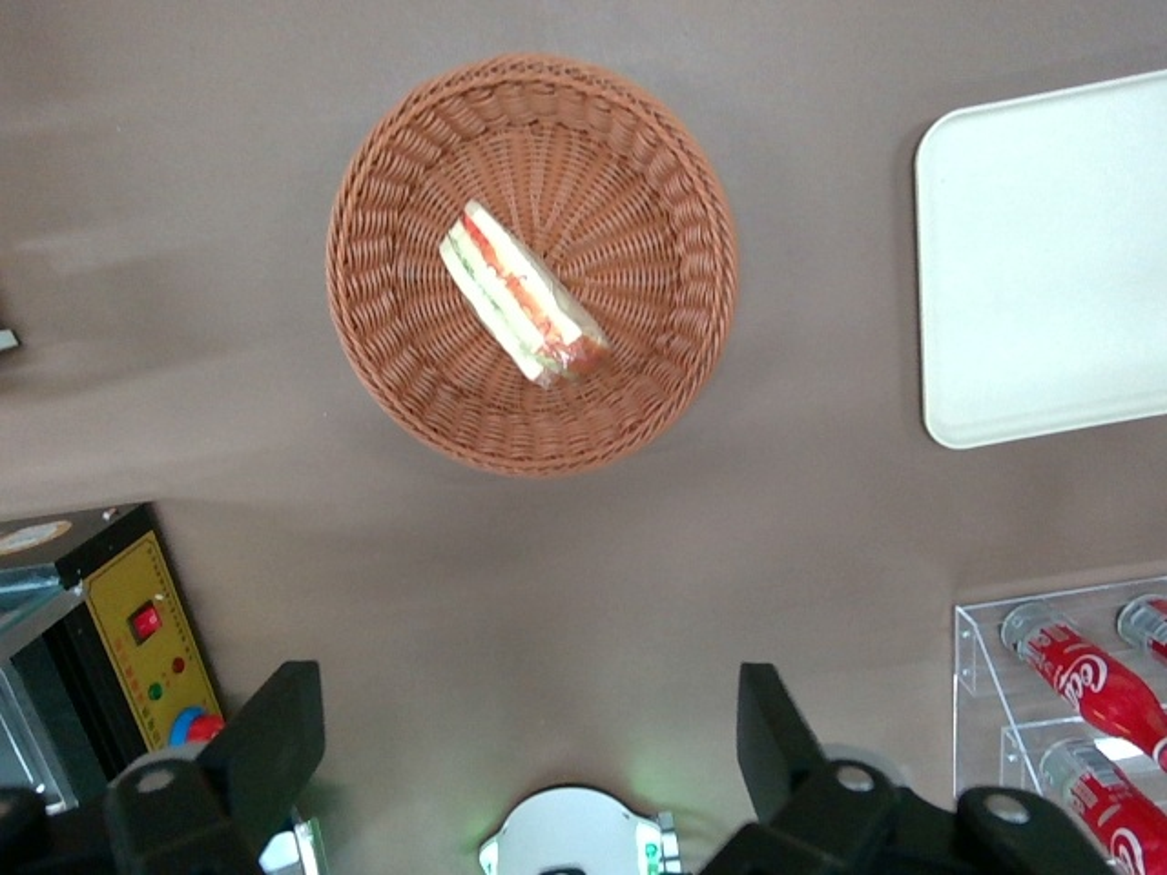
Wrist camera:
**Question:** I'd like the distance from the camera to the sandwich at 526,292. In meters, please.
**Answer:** 0.466m

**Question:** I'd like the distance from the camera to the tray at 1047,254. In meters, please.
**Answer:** 0.554m

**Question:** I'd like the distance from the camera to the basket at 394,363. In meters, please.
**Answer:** 0.545m

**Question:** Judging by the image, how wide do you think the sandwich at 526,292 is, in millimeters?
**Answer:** 55mm

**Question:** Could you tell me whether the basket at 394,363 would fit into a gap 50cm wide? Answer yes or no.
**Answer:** Yes

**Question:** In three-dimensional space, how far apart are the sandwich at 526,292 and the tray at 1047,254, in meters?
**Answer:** 0.416m

